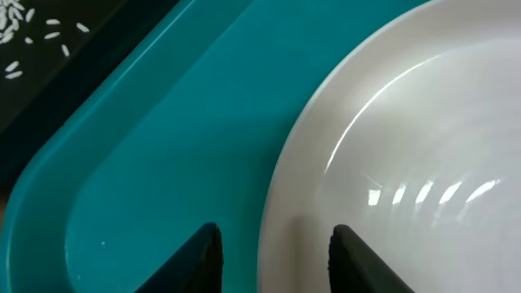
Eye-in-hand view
Query: In which horizontal direction in the image should the gripper be moved to increase its clearance from the teal tray at pixel (155, 164)?
Result: Right
Query: Is your hand currently to the left of the plate at pixel (459, 146)? (Y/N)
Result: Y
Query: Will moving the gripper forward by 30 millimetres undershoot the teal tray at pixel (155, 164) at the fingertips? (Y/N)
Result: Y
